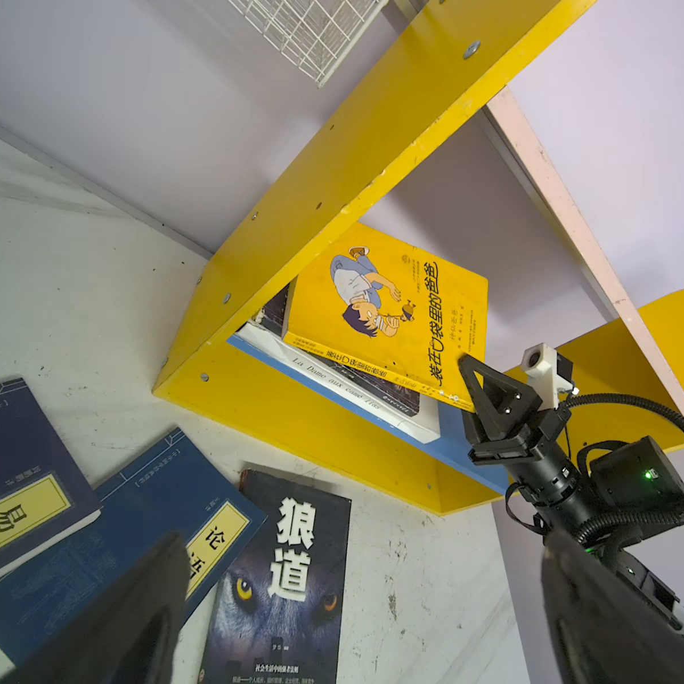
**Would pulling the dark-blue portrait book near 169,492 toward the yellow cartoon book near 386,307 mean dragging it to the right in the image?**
yes

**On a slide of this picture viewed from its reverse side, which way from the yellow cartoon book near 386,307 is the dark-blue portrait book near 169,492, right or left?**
right

